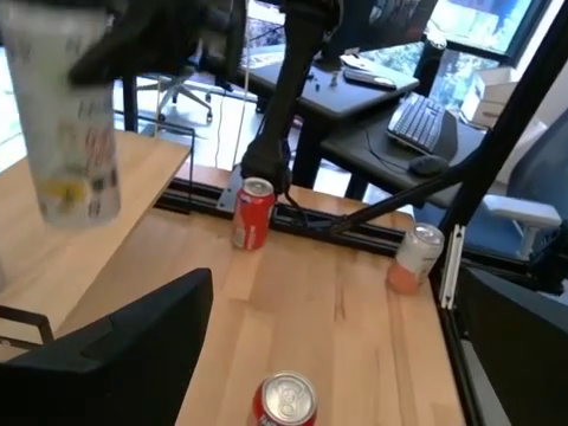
> the slim can at x=284, y=402 less than 39 centimetres from the end effector fingertips
Answer yes or no.
Yes.
> What forward distance along the approach axis separates the fingertips from the white can at x=50, y=33 in cm? Tell me briefly.
Approx. 13.3 centimetres.
> how far left right up down to get on the white can at x=50, y=33
[cm] Tell me briefly.
You'd go 14.6 centimetres to the left and 7.9 centimetres up.
